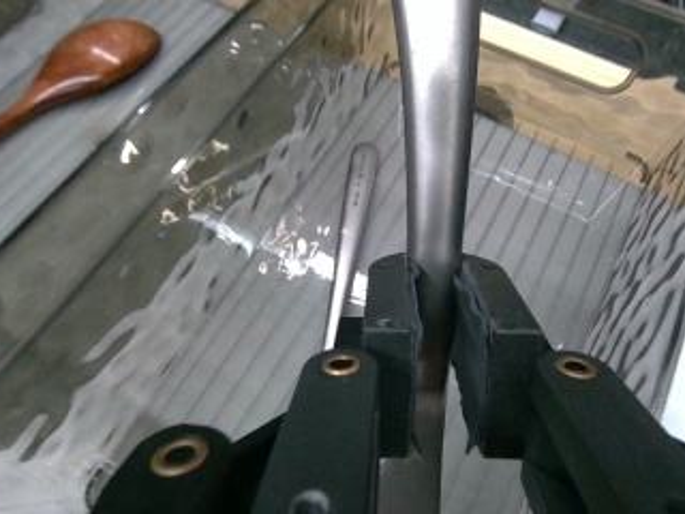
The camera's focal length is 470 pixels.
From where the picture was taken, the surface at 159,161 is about 16.8cm away.
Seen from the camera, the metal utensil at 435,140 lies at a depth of 7.8cm.
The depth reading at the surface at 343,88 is 22.9cm.
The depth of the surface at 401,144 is 23.7cm.
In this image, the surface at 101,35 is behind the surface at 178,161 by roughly 9.0cm.
